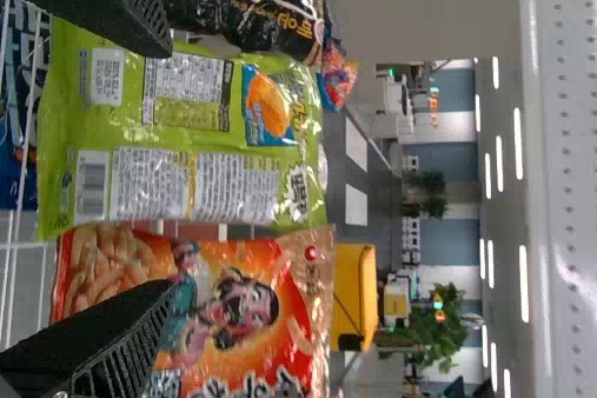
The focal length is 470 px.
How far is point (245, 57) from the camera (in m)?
0.394
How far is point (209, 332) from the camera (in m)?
0.349
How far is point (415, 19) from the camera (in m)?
1.956
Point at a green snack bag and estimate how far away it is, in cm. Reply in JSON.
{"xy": [193, 134], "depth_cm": 35.8}
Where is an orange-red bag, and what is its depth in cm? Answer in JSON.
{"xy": [240, 360], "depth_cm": 35.6}
